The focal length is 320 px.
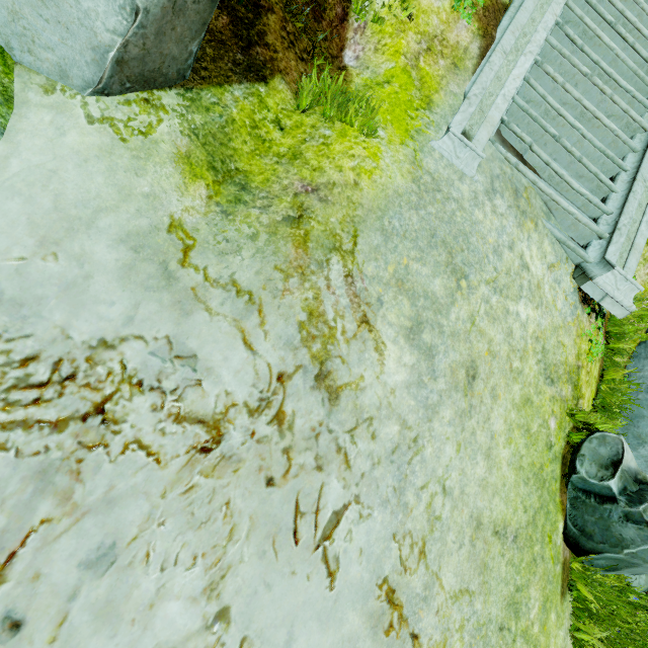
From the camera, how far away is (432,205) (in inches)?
125

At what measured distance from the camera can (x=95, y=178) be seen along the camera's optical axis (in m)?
2.10

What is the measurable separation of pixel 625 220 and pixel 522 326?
231 centimetres

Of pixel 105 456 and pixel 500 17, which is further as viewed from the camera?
pixel 500 17

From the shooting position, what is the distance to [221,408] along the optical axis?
2.13 m

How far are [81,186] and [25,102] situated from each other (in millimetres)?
600

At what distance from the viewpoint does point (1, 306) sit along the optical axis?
6.12 ft

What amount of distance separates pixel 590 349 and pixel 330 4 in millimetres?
5040

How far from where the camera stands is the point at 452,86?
12.5 ft

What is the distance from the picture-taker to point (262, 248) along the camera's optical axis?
242 cm

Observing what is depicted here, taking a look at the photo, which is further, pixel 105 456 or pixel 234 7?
pixel 234 7

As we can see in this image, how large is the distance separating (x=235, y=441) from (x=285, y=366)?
23.3 inches

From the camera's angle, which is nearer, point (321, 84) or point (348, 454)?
point (348, 454)

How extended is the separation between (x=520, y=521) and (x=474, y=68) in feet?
17.0

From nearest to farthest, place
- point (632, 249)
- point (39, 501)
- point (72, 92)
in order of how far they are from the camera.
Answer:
1. point (39, 501)
2. point (72, 92)
3. point (632, 249)

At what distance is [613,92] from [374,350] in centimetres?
542

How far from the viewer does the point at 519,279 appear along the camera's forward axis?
11.8ft

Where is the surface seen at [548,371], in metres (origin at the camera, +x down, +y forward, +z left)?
(0.53, 3.68, -2.55)

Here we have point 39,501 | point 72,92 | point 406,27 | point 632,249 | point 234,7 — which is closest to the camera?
point 39,501

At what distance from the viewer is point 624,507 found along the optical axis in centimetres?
315

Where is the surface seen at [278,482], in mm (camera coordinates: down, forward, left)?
(1052, 2150, 299)

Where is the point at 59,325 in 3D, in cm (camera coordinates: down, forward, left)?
(1, 194, 159)

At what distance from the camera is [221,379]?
85.2 inches
